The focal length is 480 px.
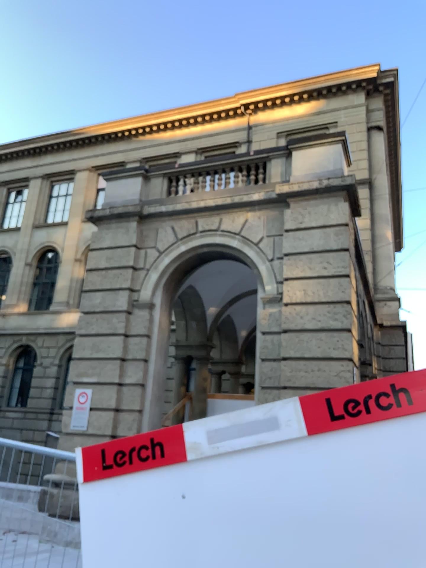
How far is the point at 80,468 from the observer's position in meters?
2.07

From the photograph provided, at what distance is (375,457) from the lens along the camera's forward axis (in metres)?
1.72

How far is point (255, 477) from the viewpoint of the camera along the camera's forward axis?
185 centimetres

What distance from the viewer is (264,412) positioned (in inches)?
74.4

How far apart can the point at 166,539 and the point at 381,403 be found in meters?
0.99

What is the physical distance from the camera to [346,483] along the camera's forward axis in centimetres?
173

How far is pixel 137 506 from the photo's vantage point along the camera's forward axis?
6.43ft

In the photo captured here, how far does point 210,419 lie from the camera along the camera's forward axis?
6.47 ft

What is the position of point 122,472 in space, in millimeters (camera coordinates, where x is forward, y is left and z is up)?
(1999, 377, -815)

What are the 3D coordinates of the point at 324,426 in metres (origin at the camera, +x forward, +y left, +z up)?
(1.81, -0.42, -0.56)

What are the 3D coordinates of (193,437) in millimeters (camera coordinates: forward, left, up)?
(1962, 78, -654)

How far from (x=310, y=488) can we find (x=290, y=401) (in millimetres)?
317

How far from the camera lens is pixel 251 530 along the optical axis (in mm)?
1790

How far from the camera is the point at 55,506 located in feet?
7.90
